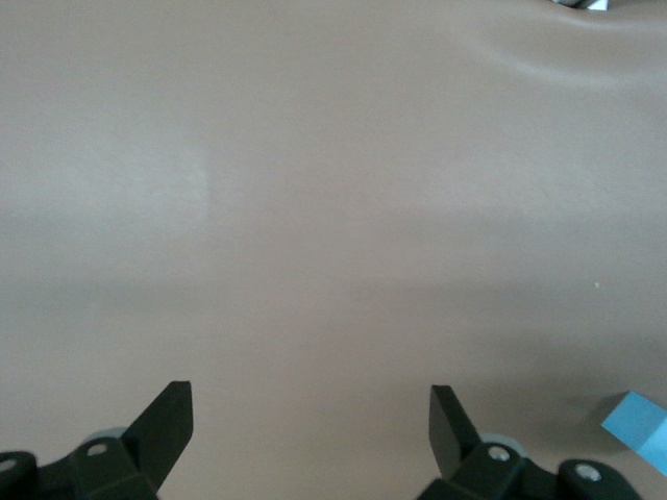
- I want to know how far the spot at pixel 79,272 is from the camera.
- Looks like 0.480 metres.
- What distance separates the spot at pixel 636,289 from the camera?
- I'd say 0.504 metres.
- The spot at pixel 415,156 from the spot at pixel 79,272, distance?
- Around 0.424 metres.
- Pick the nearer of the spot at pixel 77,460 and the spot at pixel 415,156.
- the spot at pixel 77,460
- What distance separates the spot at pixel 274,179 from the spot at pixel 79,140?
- Straight line: 0.229 metres.
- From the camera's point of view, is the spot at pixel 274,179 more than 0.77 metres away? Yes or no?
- no
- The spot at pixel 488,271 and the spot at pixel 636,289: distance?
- roughly 0.192 metres
